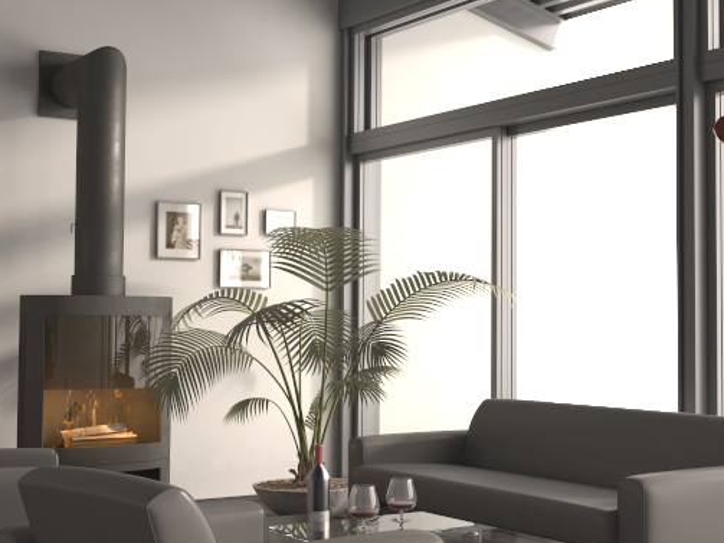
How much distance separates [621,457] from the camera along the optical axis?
549 centimetres

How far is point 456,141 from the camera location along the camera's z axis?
756cm

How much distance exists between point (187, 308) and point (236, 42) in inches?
68.4

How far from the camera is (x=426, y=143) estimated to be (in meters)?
7.84

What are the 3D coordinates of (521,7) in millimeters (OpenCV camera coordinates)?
(1196, -1969, 9457)

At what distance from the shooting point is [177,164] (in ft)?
26.3

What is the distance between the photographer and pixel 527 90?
948cm

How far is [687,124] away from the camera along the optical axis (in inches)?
231

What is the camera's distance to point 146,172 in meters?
7.91

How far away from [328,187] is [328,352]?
1.13 m

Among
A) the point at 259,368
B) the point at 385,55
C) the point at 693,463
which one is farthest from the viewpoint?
the point at 385,55

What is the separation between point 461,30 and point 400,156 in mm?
1485

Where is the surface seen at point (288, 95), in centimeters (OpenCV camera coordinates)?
(-48, -115, 843)

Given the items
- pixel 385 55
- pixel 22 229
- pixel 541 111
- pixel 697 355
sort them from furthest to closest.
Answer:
pixel 385 55, pixel 22 229, pixel 541 111, pixel 697 355

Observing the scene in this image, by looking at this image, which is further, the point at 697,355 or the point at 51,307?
the point at 51,307

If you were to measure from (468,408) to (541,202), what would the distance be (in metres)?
1.66

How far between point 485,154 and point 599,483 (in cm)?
410

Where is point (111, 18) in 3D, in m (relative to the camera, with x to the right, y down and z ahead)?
(-1.51, -1.53, 7.83)

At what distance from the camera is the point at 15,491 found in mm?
4830

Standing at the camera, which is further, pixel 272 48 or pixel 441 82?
pixel 441 82

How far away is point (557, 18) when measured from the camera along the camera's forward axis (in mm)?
9550

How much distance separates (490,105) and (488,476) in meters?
2.43

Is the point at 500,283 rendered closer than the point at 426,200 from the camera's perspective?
Yes
